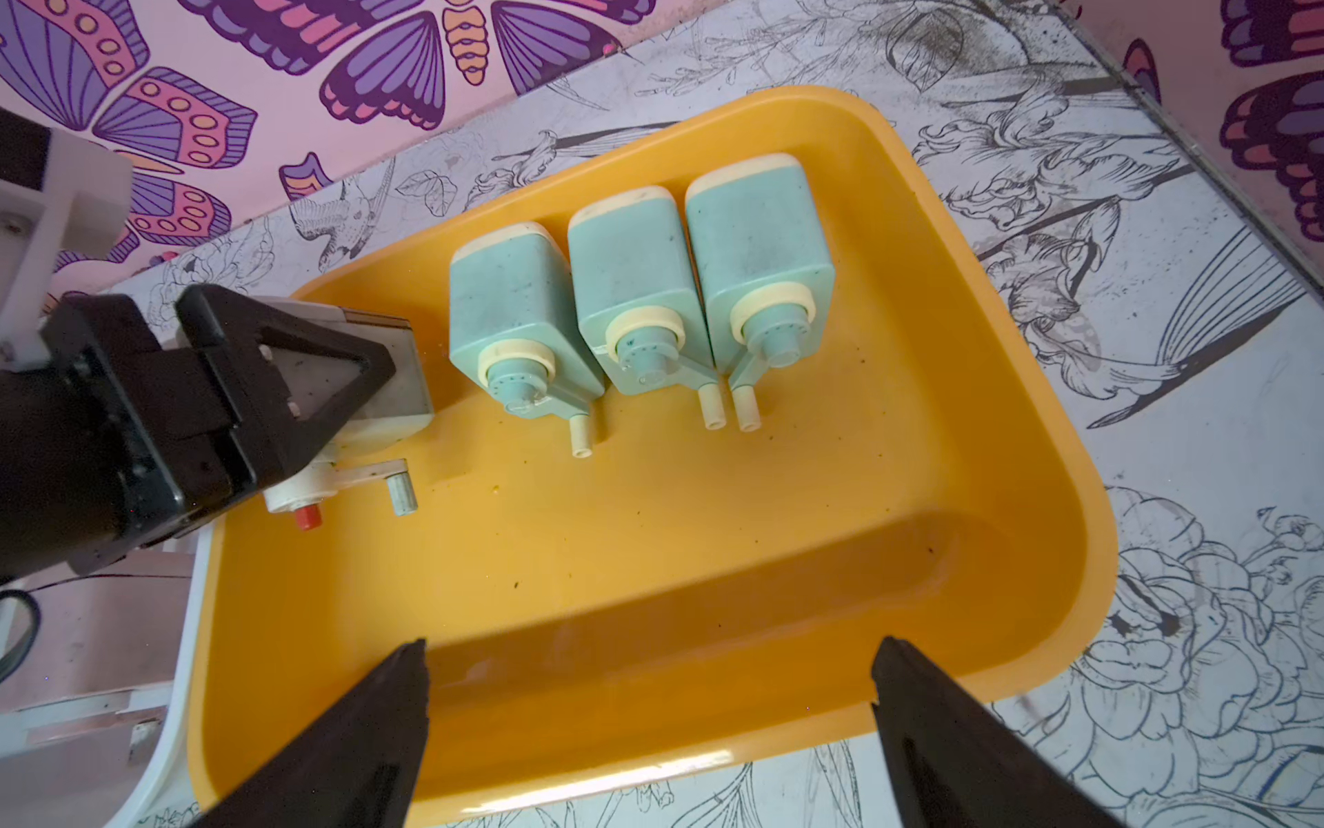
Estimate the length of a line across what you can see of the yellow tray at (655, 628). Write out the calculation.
True span ≈ 34.8 cm
Edges: (210, 569), (1031, 356)
Span in pixels = sqrt((1031 - 210)^2 + (569 - 356)^2) = 848 px
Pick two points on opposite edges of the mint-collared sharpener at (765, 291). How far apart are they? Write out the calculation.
True span ≈ 5.3 cm
Edges: (705, 303), (834, 278)
Span in pixels = sqrt((834 - 705)^2 + (303 - 278)^2) = 131 px
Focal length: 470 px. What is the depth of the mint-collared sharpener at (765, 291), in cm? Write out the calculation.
Depth = focal length * true span / span in pixels = 470 * 5.3 / 131 = 19.0 cm
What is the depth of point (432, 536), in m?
0.275
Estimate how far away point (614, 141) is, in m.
0.348
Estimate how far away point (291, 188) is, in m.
0.447
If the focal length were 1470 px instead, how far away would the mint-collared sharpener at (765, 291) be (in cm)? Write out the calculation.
Depth = focal length * true span / span in pixels = 1470 * 5.3 / 131 = 59.5 cm
